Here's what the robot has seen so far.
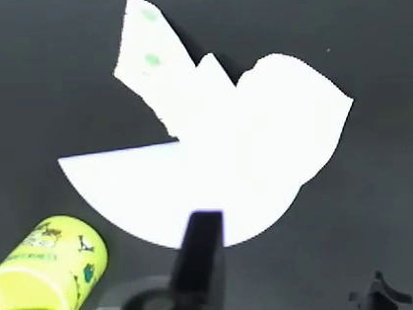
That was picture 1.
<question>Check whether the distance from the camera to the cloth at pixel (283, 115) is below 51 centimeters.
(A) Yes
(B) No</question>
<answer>(B) No</answer>
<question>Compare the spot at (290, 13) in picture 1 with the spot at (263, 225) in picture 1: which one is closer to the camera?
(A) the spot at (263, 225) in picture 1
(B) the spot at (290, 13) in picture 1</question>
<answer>(B) the spot at (290, 13) in picture 1</answer>
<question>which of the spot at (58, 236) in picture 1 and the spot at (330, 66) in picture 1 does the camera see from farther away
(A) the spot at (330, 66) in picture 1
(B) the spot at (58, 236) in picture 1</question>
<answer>(B) the spot at (58, 236) in picture 1</answer>
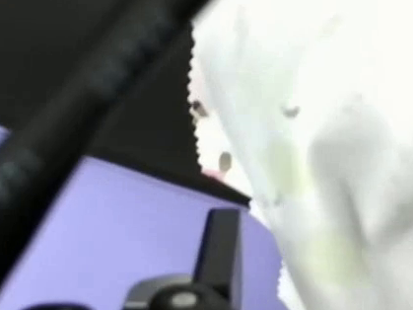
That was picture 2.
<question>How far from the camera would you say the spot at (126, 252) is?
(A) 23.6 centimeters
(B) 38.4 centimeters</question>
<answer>(A) 23.6 centimeters</answer>
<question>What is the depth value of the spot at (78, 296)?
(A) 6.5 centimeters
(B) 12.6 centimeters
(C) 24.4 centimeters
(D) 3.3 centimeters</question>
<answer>(C) 24.4 centimeters</answer>
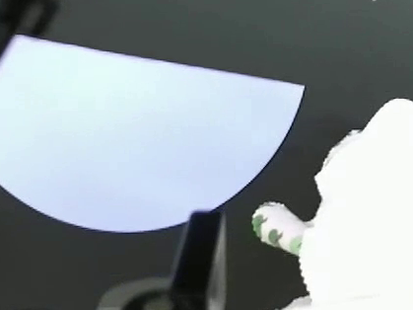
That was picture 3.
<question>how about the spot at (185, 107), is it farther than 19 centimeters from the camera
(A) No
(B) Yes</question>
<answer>(B) Yes</answer>
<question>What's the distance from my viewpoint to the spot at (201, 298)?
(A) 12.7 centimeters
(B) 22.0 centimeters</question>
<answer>(A) 12.7 centimeters</answer>
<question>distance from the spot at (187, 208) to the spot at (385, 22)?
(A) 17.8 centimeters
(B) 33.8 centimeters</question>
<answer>(A) 17.8 centimeters</answer>
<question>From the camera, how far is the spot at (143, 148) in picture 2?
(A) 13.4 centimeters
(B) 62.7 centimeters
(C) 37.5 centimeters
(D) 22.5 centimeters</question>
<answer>(D) 22.5 centimeters</answer>
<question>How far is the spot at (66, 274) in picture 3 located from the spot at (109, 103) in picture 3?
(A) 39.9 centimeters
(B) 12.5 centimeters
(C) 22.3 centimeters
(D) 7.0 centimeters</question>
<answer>(B) 12.5 centimeters</answer>
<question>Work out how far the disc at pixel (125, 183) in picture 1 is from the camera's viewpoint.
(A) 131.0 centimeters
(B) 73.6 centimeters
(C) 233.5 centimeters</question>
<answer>(B) 73.6 centimeters</answer>
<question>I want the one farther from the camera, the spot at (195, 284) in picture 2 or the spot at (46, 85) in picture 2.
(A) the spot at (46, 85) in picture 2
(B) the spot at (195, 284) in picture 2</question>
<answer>(A) the spot at (46, 85) in picture 2</answer>
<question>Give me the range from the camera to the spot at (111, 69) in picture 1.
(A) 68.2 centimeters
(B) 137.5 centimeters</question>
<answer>(A) 68.2 centimeters</answer>
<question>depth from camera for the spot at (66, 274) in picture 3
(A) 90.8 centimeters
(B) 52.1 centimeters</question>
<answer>(B) 52.1 centimeters</answer>
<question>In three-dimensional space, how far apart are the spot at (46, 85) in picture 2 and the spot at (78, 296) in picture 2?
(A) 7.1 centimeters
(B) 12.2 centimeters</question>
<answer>(A) 7.1 centimeters</answer>
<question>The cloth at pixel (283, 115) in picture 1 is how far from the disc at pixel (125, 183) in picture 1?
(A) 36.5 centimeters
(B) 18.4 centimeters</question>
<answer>(B) 18.4 centimeters</answer>
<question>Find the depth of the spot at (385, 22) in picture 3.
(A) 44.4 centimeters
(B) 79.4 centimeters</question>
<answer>(A) 44.4 centimeters</answer>
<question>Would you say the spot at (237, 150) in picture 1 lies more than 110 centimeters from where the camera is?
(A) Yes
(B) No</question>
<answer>(B) No</answer>
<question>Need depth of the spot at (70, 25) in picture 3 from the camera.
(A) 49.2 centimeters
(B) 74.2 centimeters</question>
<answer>(A) 49.2 centimeters</answer>
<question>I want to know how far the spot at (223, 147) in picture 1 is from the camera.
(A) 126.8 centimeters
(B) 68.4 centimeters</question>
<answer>(B) 68.4 centimeters</answer>
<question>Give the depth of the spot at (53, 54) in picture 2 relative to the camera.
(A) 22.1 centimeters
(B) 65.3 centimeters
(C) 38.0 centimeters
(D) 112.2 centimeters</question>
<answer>(A) 22.1 centimeters</answer>
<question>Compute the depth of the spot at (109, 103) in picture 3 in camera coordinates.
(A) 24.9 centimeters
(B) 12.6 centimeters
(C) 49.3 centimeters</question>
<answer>(C) 49.3 centimeters</answer>
